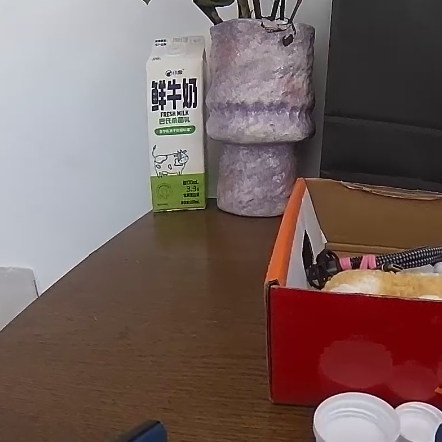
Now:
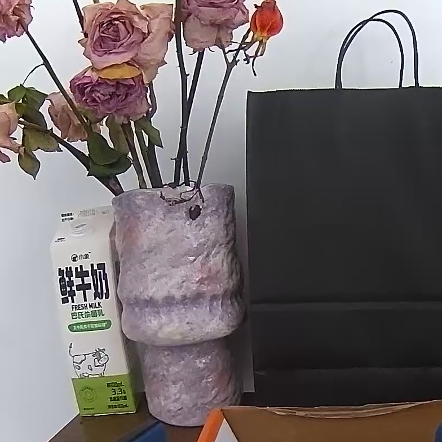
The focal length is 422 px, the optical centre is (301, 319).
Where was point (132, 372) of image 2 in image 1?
[206, 174]
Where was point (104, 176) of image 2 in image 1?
[209, 7]
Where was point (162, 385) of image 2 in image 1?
[237, 180]
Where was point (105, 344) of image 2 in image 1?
[187, 146]
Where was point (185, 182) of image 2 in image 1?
[280, 18]
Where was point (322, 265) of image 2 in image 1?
[386, 93]
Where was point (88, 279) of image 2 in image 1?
[179, 91]
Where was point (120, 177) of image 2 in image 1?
[221, 10]
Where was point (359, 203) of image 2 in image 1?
[420, 51]
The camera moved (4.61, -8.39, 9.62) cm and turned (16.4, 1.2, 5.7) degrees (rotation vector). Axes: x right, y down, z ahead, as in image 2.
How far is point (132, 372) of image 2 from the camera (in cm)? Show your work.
Same point in image 1: (206, 174)
Lens distortion: too large to triangulate
Depth by eye ≈ 44.7 cm
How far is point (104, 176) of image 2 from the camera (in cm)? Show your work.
Same point in image 1: (209, 7)
Lens distortion: too large to triangulate
Depth by eye ≈ 35.8 cm
